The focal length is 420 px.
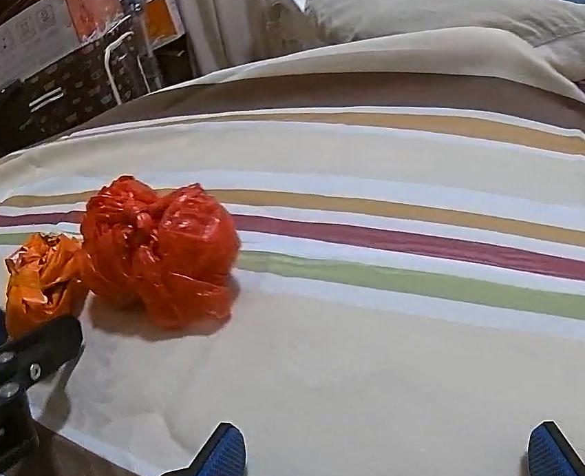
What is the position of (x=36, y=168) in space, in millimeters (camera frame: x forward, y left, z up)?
(344, 243, 75)

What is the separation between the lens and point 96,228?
163mm

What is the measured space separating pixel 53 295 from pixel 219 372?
84 mm

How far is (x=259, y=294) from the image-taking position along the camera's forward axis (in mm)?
166

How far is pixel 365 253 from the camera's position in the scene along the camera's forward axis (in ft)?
0.56

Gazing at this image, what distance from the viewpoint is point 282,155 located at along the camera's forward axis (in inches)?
9.62

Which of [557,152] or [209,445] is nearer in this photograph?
[209,445]

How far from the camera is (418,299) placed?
0.15m

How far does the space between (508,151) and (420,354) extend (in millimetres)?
142

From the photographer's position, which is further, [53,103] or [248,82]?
[53,103]

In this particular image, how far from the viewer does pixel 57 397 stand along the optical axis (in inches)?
5.85

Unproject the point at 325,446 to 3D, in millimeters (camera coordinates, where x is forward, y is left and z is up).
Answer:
(113, -8, -60)

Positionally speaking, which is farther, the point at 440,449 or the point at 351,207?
the point at 351,207

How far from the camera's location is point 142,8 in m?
1.37

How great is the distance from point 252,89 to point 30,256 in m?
0.20

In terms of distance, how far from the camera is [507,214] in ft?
0.57

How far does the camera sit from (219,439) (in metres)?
0.10

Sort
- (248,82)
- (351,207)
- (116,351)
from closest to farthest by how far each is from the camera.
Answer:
(116,351)
(351,207)
(248,82)

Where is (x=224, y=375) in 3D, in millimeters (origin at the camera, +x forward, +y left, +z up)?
(141, 25, -46)

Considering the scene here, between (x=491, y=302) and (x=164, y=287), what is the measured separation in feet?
0.39

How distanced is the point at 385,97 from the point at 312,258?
0.15 meters

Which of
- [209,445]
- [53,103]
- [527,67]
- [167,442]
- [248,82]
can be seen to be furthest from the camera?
[53,103]

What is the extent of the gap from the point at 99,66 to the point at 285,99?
0.91 metres
